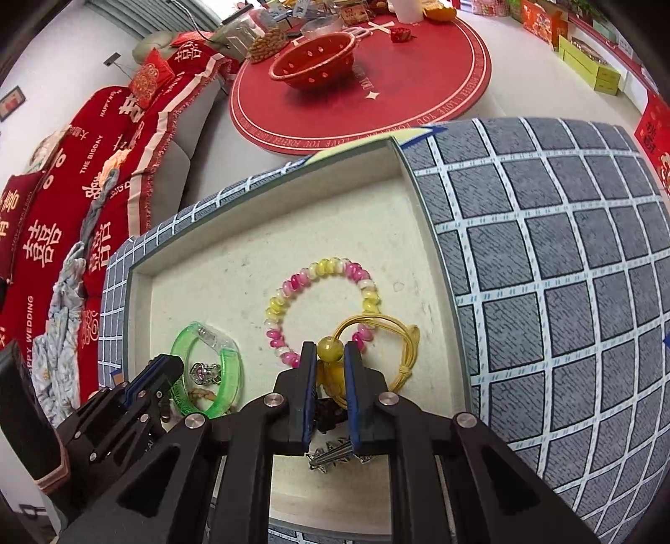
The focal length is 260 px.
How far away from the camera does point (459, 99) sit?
0.270 m

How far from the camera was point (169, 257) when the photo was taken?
0.218 meters

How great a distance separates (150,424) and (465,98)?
502 mm

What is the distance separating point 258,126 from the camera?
43.7 centimetres

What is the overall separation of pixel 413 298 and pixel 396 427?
8.1 centimetres

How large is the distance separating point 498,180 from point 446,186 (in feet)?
0.118

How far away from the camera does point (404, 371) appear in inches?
4.83

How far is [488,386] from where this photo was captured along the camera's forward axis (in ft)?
0.351

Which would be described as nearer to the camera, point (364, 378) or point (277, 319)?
point (364, 378)

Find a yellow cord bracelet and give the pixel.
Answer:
[402,339]

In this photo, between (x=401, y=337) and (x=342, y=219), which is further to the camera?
(x=342, y=219)

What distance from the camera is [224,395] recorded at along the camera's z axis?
0.154 m

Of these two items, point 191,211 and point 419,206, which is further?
point 191,211

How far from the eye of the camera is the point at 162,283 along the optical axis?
0.238 metres

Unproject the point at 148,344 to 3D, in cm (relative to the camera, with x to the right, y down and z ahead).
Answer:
(-19.8, 6.4, 22.8)

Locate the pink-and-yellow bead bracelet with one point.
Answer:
[293, 288]

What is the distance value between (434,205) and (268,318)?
0.407 ft

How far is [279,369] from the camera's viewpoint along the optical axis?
0.155 metres

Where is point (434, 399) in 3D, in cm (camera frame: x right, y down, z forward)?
(5.5, 5.9, 11.6)
